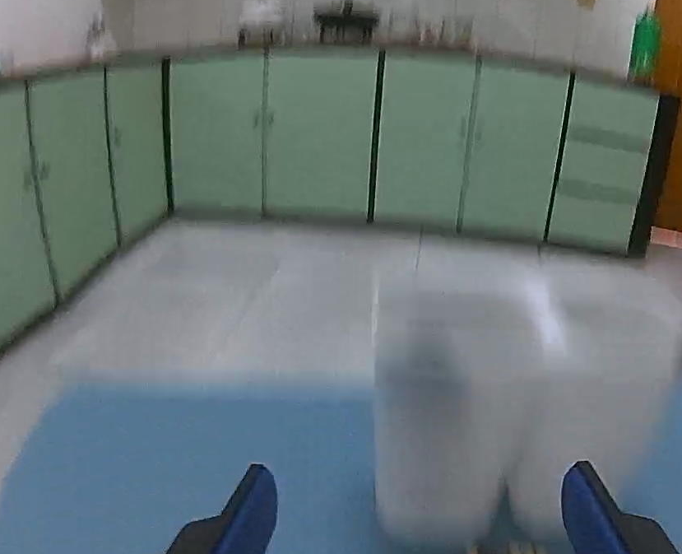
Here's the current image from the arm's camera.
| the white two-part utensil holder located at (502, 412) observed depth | 0.19 meters |
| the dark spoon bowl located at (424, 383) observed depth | 0.18 meters |
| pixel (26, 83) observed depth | 1.18 meters |
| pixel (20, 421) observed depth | 1.01 meters |
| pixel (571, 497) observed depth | 0.09 meters |
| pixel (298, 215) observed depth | 2.14 meters |
